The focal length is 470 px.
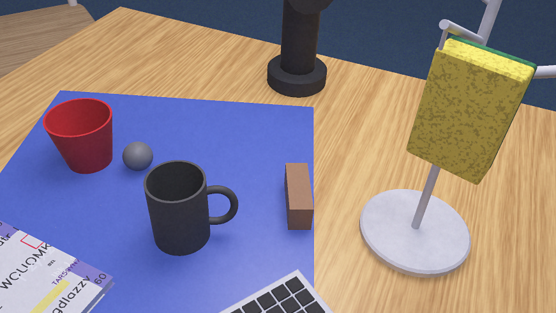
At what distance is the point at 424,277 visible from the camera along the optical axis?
57.1cm

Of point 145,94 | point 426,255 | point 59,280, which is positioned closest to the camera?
point 59,280

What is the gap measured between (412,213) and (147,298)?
35.2cm

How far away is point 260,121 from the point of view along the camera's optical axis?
0.794m

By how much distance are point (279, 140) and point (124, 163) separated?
23.9 cm

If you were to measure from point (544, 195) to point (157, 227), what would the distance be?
1.792 ft

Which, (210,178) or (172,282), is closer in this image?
(172,282)

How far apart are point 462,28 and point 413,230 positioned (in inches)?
12.31

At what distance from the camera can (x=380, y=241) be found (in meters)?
0.596

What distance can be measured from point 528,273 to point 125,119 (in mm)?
629

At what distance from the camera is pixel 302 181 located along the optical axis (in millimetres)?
633

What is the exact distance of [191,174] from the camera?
0.581 metres

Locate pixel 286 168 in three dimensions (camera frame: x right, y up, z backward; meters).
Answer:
(0.011, -0.017, -0.650)

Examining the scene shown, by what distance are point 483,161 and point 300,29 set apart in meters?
0.478

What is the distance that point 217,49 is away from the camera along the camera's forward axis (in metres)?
0.973

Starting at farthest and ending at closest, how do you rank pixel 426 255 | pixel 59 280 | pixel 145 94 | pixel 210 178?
pixel 145 94 > pixel 210 178 > pixel 426 255 > pixel 59 280

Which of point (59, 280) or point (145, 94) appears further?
point (145, 94)

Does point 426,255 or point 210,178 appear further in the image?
point 210,178

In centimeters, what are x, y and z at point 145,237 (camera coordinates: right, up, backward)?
(-16.8, -10.3, -60.0)

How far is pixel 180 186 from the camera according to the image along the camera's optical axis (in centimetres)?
59.9

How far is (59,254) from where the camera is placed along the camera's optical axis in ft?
1.836

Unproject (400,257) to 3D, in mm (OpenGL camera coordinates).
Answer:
(150, -123, -579)

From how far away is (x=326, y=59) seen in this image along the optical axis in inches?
37.89
